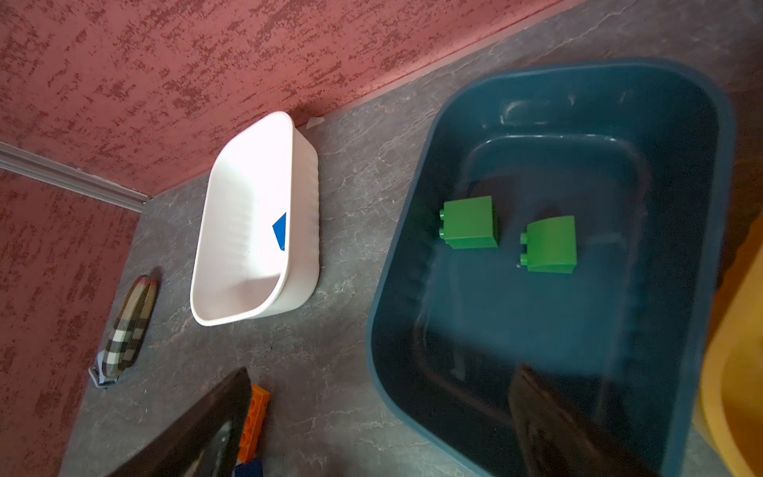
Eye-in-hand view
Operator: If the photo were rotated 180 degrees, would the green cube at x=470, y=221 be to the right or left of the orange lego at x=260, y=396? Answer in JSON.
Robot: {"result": "left"}
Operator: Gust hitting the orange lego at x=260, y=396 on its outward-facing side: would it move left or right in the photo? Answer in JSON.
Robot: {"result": "right"}
